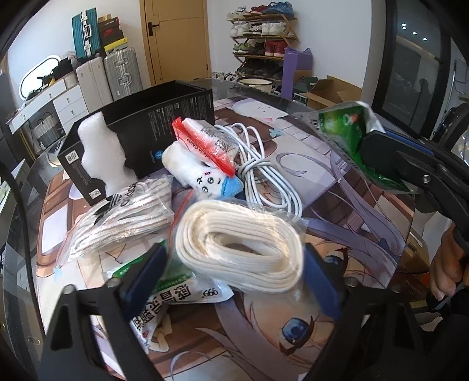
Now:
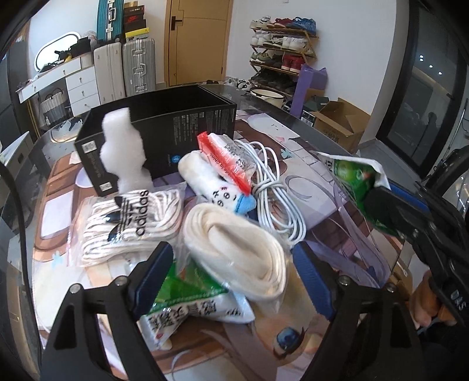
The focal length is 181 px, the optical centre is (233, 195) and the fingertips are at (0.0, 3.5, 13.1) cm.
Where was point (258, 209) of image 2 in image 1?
[246, 190]
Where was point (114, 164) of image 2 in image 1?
[96, 169]
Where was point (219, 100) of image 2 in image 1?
[193, 89]
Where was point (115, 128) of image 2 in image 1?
[91, 134]
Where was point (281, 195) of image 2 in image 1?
[269, 174]
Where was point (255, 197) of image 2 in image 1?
[242, 179]
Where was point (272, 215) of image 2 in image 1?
[262, 196]
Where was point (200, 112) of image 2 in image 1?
[175, 103]
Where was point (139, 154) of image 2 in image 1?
[118, 154]
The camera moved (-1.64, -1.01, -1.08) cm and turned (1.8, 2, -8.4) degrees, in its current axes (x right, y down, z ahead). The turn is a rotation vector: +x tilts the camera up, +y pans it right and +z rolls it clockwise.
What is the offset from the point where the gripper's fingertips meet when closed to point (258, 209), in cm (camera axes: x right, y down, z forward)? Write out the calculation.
In image 1: (246, 190)
Lens distortion: small
Corrected for the turn = (246, 190) rotated by (-1.8, -2, 8.4) degrees = (240, 197)
Disparity in x = 240 − 258 = -18 px
Pixels from centre = 240 − 233 = 7 px
Depth = (focal length × move right − pixels from centre × move ahead) ÷ disparity = (181 × (-1.64) − 7 × (-1.08)) ÷ (-18) = (-296.84 − (-7.56)) ÷ (-18) = -289.28 ÷ (-18) = 16.1 cm
Right of the camera = (x − centre x) × depth ÷ focal length = (258 − 233) × 16.1 ÷ 181 = 2.2 cm
Down from the camera = (y − centre y) × depth ÷ focal length = (209 − 195) × 16.1 ÷ 181 = 1.2 cm
Offset = (right, down, depth) − fingertips = (2.2, 1.2, 16.1) − (0.0, 3.5, 13.1) = (2.2, -2.3, 3.0) cm
Would the fingertips close on that exact spot? no
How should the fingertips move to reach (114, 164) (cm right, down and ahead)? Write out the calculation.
In image 1: (96, 169)
Lens distortion: too large to triangulate
Depth ≈ 13.1 cm
Right of the camera ≈ -10.5 cm
Down from the camera ≈ -2.7 cm
Offset = (right, down, depth) − fingertips = (-10.5, -2.7, 13.1) − (0.0, 3.5, 13.1) = (-10.5, -6.2, 0.0) cm
Would the fingertips close on that exact spot? no
